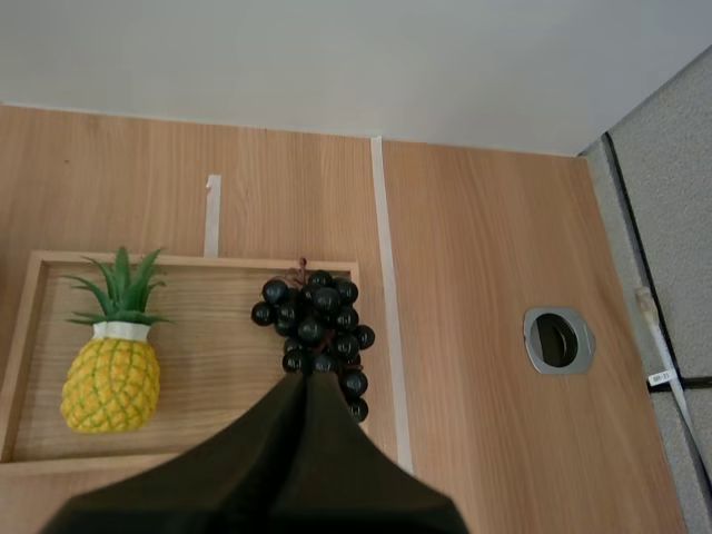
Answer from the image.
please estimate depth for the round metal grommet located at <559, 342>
~442 millimeters

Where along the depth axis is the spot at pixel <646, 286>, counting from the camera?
~449 millimeters

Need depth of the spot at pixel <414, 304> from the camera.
~418 millimeters

